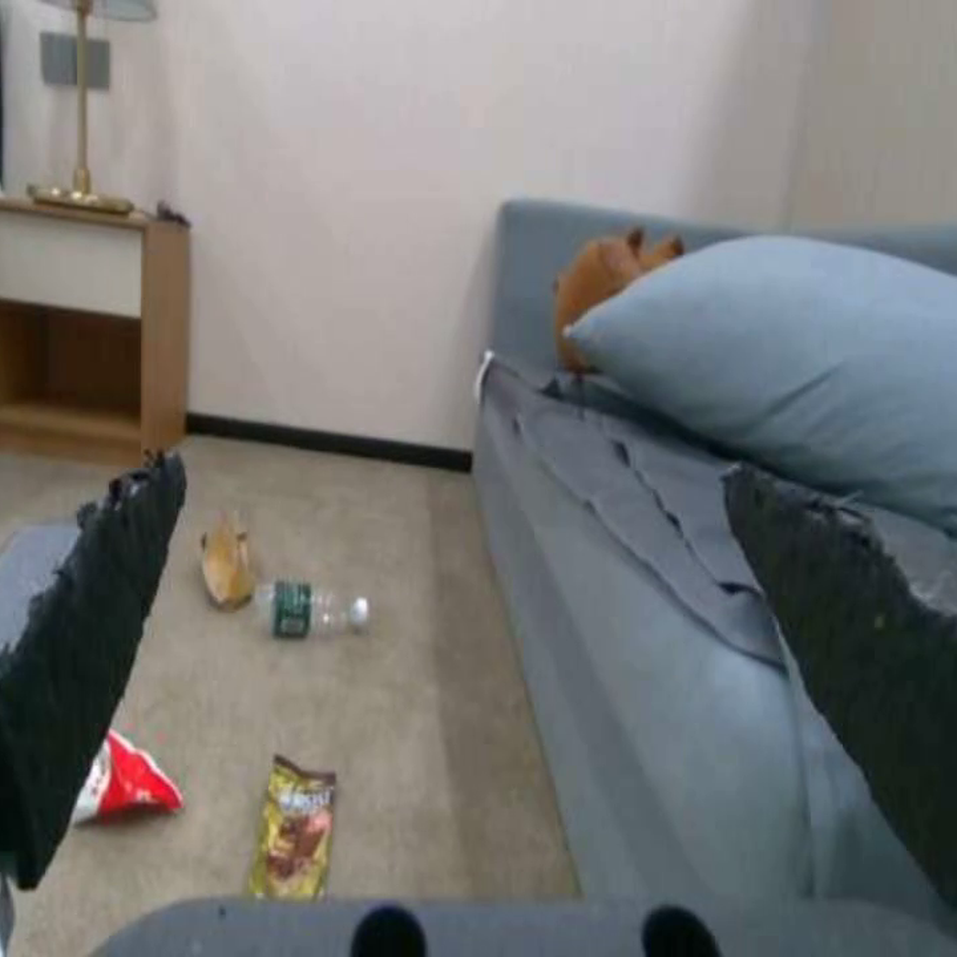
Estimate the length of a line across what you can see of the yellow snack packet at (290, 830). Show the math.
True size ≈ 7.4 cm
Edges: (261, 825), (330, 838)
Apparent size = √((330 - 261)² + (838 - 825)²) = 70 px
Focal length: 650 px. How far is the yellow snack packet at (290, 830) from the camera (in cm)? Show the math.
Distance from the camera = focal length × true size / apparent size = 650 × 7.4 / 70 = 68.7 cm
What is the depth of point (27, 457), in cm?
151.1
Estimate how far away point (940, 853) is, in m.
0.08
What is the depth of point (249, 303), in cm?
180.5
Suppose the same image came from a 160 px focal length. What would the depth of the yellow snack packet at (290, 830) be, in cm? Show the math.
Distance from the camera = focal length × true size / apparent size = 160 × 7.4 / 70 = 16.9 cm
